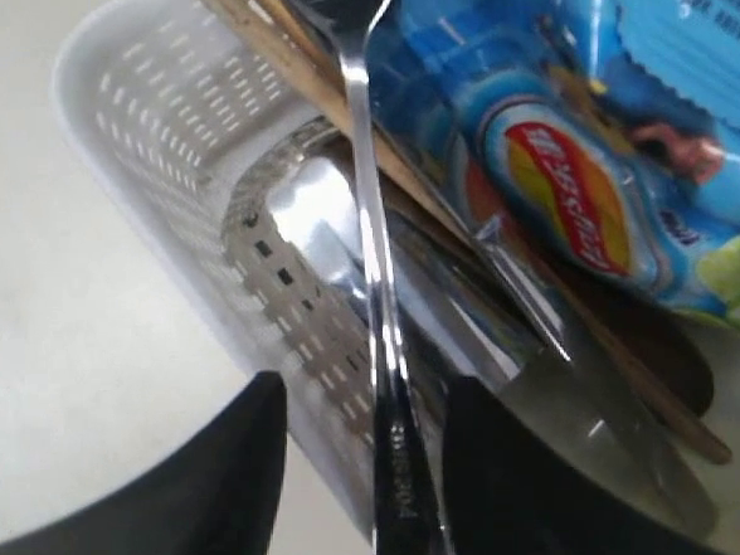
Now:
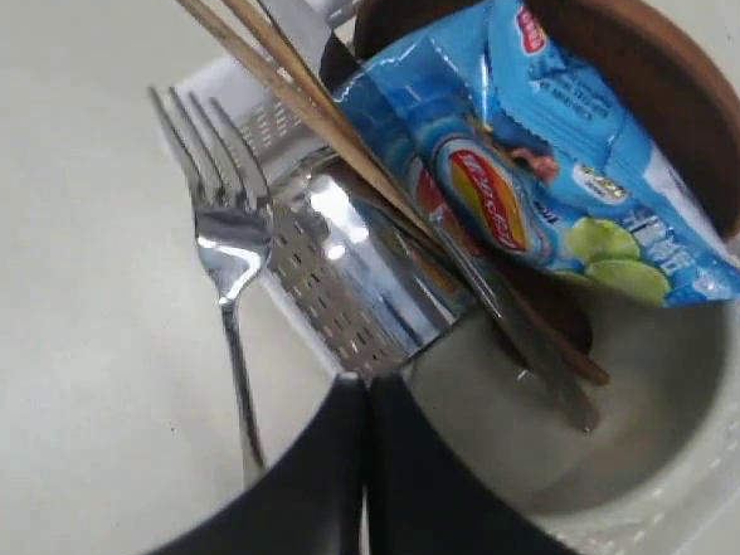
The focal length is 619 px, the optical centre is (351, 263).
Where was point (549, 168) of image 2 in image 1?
[703, 157]
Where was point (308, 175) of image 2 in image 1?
[300, 157]
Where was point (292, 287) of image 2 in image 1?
[277, 318]
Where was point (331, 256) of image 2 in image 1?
[330, 275]
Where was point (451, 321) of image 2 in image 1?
[511, 374]
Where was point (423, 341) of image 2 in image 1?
hidden
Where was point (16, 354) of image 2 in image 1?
out of view
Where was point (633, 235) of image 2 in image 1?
out of view
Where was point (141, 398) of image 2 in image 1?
[89, 446]
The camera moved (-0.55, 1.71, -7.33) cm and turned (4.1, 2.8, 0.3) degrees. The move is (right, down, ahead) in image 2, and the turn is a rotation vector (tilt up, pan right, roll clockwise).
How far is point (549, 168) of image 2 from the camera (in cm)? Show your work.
Same point in image 1: (703, 157)
Lens distortion: small
Without the rotation = (703, 157) rotated by (-4.1, -2.8, -0.3) degrees = (660, 203)
Parallax in x = 660 - 549 = 111 px
Pixels from centre = 660 - 351 = 309 px
Depth = (focal length * move right - pixels from centre * move ahead) / parallax = (619 * (-0.55) - 309 * (-7.33)) / 111 = (-340.45 - (-2264.97)) / 111 = 1924.52 / 111 = 17.3 cm
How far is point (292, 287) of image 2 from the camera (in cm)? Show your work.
Same point in image 1: (277, 318)
Lens distortion: small
Without the rotation = (277, 318) rotated by (-4.1, -2.8, -0.3) degrees = (246, 364)
Parallax in y = 364 - 287 = 77 px
Pixels from centre = 364 - 263 = 101 px
Depth = (focal length * move down - pixels from centre * move ahead) / parallax = (619 * 1.71 - 101 * (-7.33)) / 77 = (1058.49 - (-740.33)) / 77 = 1798.82 / 77 = 23.4 cm
